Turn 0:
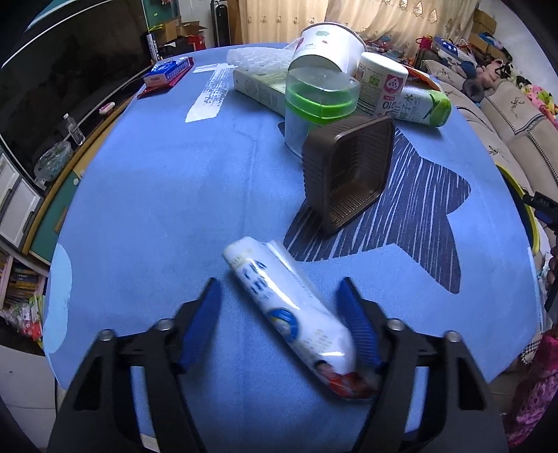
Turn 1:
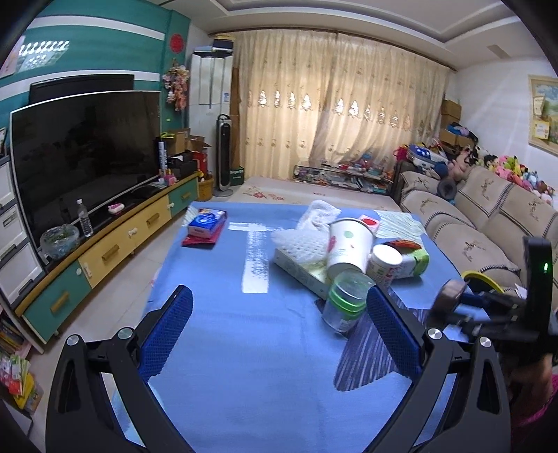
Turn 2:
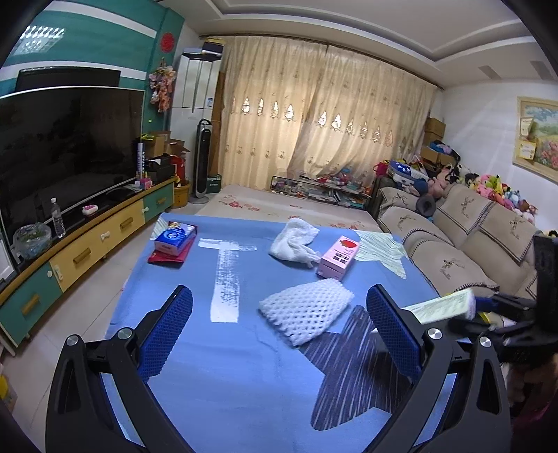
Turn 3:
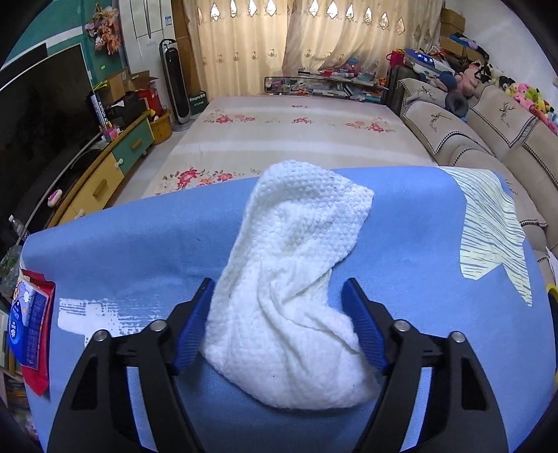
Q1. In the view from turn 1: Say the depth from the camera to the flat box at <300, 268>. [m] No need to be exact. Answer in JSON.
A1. {"result_m": 0.33}

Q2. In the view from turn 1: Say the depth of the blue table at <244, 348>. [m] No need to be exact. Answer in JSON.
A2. {"result_m": 0.23}

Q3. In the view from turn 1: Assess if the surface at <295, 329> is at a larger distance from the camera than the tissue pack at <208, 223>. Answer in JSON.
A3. {"result": false}

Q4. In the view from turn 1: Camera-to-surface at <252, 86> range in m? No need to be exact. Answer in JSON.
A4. {"result_m": 2.42}

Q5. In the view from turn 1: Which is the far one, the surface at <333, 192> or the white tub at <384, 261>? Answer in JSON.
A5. {"result": "surface at <333, 192>"}

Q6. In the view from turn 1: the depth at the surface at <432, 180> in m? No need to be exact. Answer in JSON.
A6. {"result_m": 1.84}

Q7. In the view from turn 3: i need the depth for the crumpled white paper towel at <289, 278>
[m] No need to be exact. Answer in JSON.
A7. {"result_m": 0.10}

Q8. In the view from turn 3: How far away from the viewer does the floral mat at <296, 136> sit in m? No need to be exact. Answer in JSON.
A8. {"result_m": 1.26}

